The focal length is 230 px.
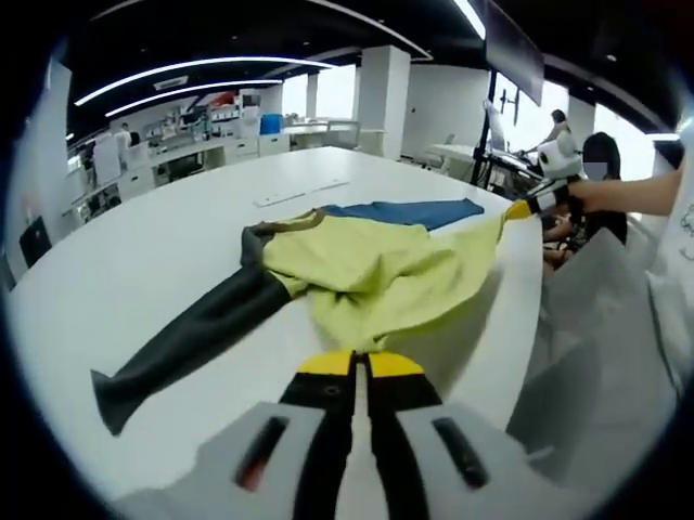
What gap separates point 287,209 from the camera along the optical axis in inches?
19.17

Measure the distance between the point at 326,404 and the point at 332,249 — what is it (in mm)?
301

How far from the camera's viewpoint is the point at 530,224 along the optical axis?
22.03 inches

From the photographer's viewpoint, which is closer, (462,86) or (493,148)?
(493,148)

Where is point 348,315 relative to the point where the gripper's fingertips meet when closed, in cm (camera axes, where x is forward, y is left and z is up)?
(12.3, 0.7, -1.8)

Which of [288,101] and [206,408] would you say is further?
[288,101]

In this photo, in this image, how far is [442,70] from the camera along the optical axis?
3.588m

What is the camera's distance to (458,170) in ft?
7.505

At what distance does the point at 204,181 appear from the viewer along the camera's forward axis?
68.6cm

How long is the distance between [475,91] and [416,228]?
16.724 feet

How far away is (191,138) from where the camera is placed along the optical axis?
2.492m

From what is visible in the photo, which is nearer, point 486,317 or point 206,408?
point 206,408

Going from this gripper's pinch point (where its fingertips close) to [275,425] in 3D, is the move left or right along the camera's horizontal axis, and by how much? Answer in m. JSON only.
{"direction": "left", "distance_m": 0.022}

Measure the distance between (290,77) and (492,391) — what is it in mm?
8275

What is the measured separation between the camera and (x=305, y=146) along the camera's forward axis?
298.9 cm

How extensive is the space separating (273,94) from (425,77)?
4.876 metres

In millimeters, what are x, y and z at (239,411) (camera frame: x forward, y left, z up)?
(148, 106, -140)

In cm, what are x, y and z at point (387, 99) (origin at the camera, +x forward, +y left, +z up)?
(362.8, -58.1, 297.7)

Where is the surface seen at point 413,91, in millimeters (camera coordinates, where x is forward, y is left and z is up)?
(4227, -1314, 3798)

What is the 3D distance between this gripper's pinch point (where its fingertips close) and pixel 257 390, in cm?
12.6

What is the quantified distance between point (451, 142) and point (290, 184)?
3.203 m

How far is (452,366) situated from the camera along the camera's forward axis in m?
0.204

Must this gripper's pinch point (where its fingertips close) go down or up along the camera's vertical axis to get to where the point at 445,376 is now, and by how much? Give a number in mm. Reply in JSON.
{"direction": "down", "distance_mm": 73}

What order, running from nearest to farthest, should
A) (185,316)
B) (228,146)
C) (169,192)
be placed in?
(185,316)
(169,192)
(228,146)

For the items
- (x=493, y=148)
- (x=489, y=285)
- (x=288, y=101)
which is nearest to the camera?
(x=489, y=285)

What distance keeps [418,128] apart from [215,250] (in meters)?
5.432

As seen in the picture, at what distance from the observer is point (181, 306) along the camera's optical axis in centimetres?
23.4
